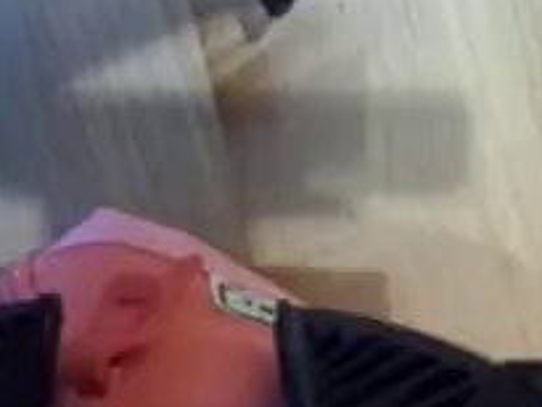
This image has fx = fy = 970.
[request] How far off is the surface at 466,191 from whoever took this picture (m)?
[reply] about 0.296 m
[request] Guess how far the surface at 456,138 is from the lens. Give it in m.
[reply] about 0.293 m
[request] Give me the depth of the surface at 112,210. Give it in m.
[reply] about 0.268 m
